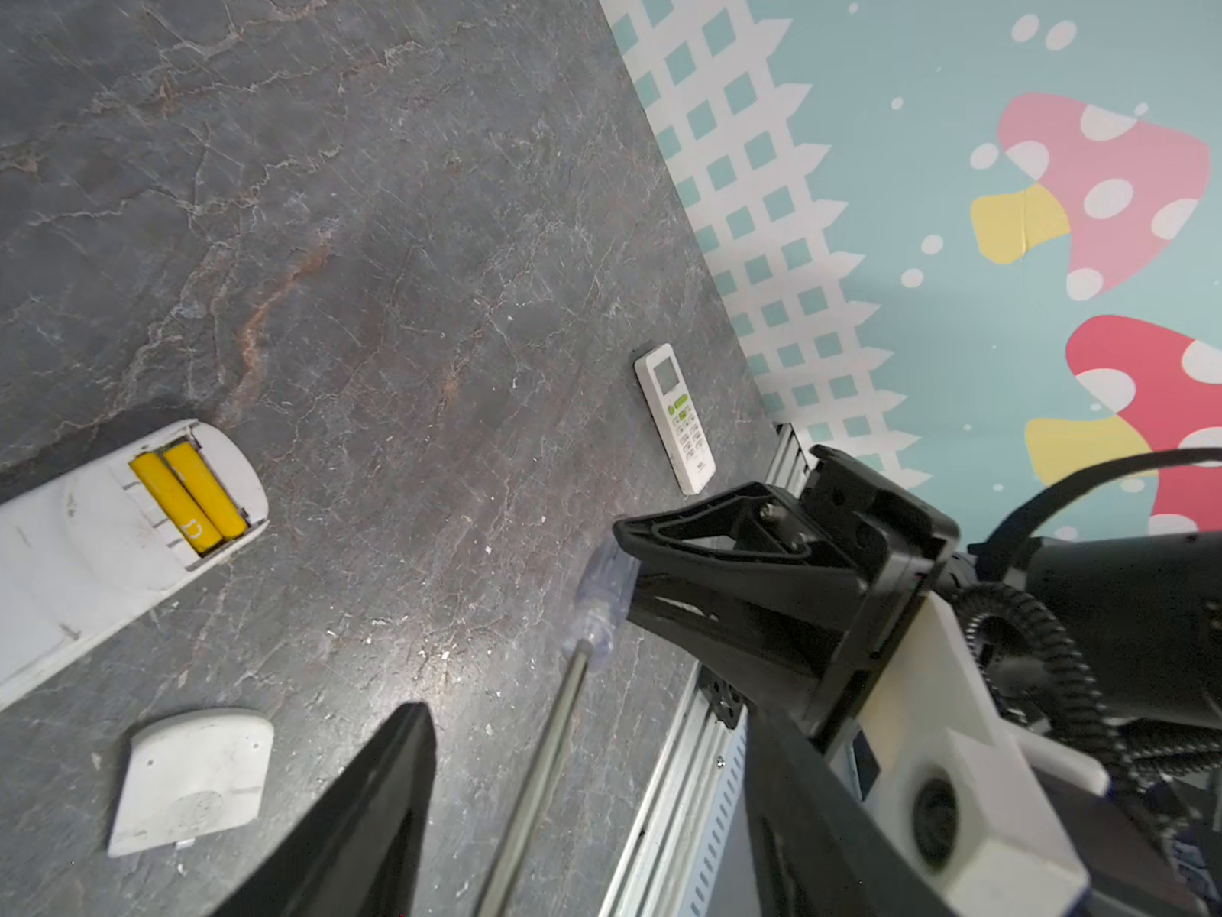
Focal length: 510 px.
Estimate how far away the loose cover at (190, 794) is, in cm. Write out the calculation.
Physical size ~ 4.8 cm
Edges: (177, 715), (198, 837)
Size in pixels = sqrt((198 - 177)**2 + (837 - 715)**2) = 124 px
Depth = focal length * physical size / size in pixels = 510 * 4.8 / 124 = 19.7 cm
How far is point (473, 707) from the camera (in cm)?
31.0
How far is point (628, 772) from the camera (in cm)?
39.8
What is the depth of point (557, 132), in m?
0.462
